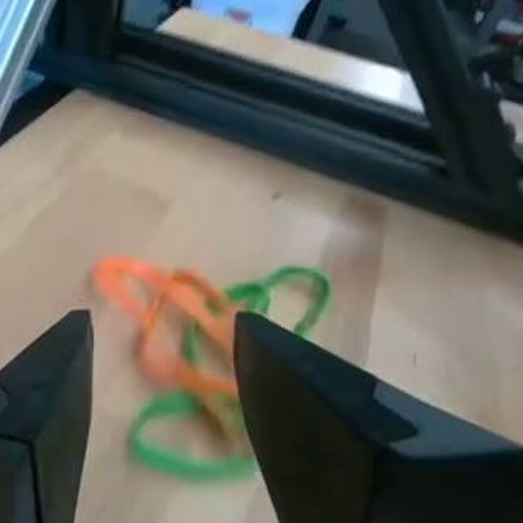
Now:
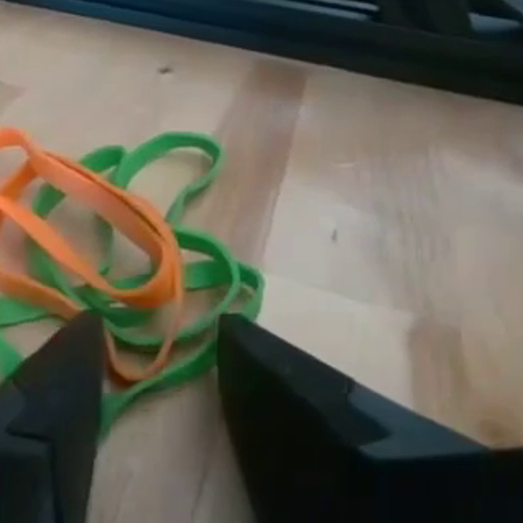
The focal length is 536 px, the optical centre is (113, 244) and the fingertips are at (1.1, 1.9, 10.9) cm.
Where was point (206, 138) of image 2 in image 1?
[317, 271]
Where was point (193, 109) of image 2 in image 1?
[300, 237]
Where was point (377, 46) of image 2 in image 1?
[444, 198]
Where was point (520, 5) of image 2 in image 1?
out of view
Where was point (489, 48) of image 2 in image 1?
out of view
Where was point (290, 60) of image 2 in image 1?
[374, 194]
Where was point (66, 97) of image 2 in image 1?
[205, 216]
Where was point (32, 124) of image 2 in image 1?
[181, 240]
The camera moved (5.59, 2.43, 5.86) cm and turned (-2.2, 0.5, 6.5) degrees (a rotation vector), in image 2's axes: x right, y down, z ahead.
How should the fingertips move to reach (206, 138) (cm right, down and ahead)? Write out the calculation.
Match in image 1: (317, 271)
Lens distortion: small
Without the rotation = (317, 271) rotated by (2.2, -0.5, -6.5) degrees = (312, 227)
Parallax in x = 312 - 206 = 106 px
Pixels from centre = 312 - 113 = 199 px
Depth = (focal length * move right - pixels from centre * move ahead) / parallax = (536 * 5.59 - 199 * 5.86) / 106 = (2996.24 - 1166.14) / 106 = 1830.1 / 106 = 17.3 cm
Right of the camera = (x - centre x) * depth / focal length = (206 - 113) * 17.3 / 536 = 3.0 cm
Down from the camera = (y - centre y) * depth / focal length = (138 - 244) * 17.3 / 536 = -3.4 cm
From the fingertips = (right, down, depth) - fingertips = (3.0, -3.4, 17.3) - (1.1, 1.9, 10.9) = (1.9, -5.3, 6.4) cm
Between the fingers? no
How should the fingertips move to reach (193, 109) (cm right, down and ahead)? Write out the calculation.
Match in image 1: (300, 237)
Lens distortion: small
Without the rotation = (300, 237) rotated by (2.2, -0.5, -6.5) degrees = (292, 196)
Parallax in x = 292 - 193 = 99 px
Pixels from centre = 292 - 113 = 179 px
Depth = (focal length * move right - pixels from centre * move ahead) / parallax = (536 * 5.59 - 179 * 5.86) / 99 = (2996.24 - 1048.94) / 99 = 1947.3 / 99 = 19.7 cm
Right of the camera = (x - centre x) * depth / focal length = (193 - 113) * 19.7 / 536 = 2.9 cm
Down from the camera = (y - centre y) * depth / focal length = (109 - 244) * 19.7 / 536 = -5.0 cm
From the fingertips = (right, down, depth) - fingertips = (2.9, -5.0, 19.7) - (1.1, 1.9, 10.9) = (1.8, -6.9, 8.8) cm
Between the fingers? no
